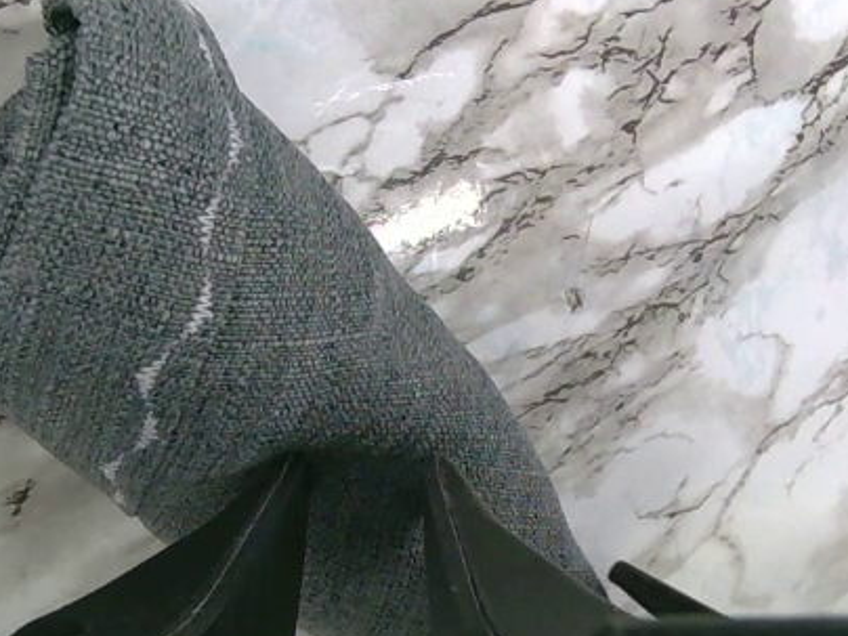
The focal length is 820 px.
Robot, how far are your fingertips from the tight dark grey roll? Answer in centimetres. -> 4.3
